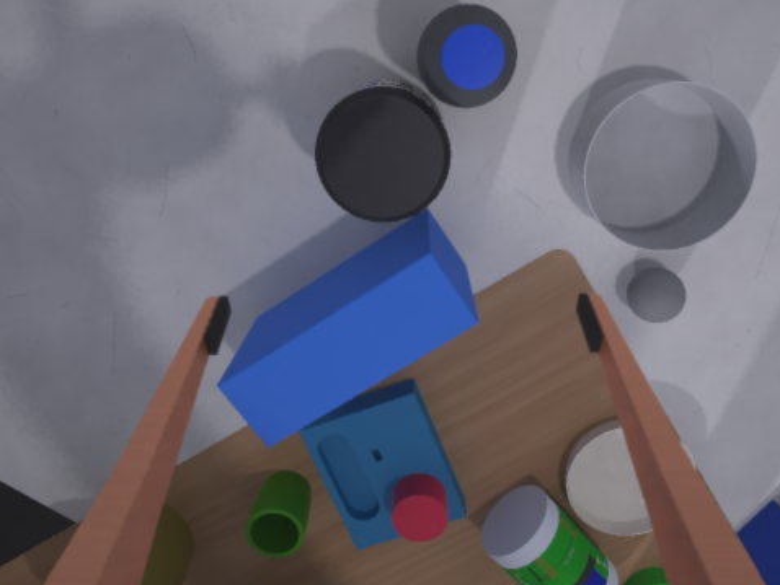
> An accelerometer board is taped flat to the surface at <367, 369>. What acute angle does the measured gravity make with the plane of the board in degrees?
Roughly 90 deg
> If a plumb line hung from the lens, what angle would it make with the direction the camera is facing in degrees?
Roughly 20 deg
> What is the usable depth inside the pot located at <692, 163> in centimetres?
Roughly 4.5 cm
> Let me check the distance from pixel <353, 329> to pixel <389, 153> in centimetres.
Roughly 10.5 cm
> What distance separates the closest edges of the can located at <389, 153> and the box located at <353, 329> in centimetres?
Roughly 2.2 cm
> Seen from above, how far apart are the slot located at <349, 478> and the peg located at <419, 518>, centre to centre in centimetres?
Roughly 5.7 cm
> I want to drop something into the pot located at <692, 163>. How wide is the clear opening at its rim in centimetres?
Roughly 10.6 cm
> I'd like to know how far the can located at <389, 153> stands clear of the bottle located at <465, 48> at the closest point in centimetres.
Roughly 0.5 cm
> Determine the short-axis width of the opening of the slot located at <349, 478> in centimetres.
Roughly 2.7 cm
